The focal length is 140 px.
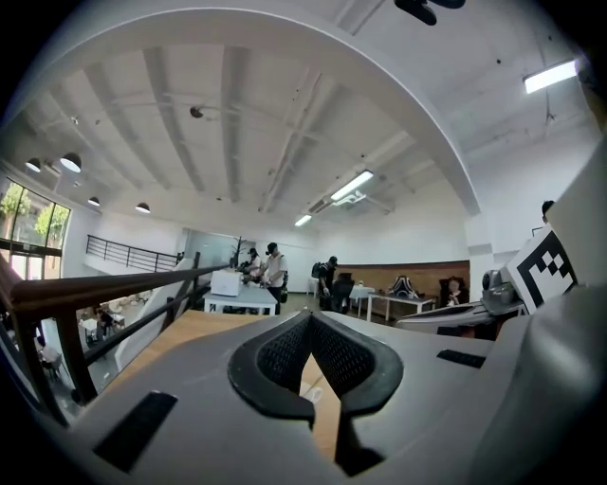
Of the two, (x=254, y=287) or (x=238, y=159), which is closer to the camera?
(x=254, y=287)

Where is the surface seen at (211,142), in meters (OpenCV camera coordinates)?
(-2.105, -2.216, 2.480)

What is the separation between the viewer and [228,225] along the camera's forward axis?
5189mm

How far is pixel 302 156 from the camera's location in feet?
8.938

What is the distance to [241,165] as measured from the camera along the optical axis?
322.3 cm

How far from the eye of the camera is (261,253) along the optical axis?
217.28 inches

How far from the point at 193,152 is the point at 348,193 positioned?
13.027 ft

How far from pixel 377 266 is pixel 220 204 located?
590.5 centimetres

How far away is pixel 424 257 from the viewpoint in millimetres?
2407

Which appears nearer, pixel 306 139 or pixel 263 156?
pixel 306 139

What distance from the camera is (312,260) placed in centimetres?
622.6

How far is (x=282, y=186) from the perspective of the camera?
387.1 cm

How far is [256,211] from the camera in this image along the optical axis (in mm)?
5635

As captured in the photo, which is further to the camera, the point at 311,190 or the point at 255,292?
the point at 311,190

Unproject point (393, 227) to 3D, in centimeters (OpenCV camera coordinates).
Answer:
(214.2, -33.4, 320.8)

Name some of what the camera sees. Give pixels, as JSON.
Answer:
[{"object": "cup", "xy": [313, 392]}]

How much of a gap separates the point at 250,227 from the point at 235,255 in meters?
2.797

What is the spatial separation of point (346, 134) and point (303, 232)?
450.2 cm
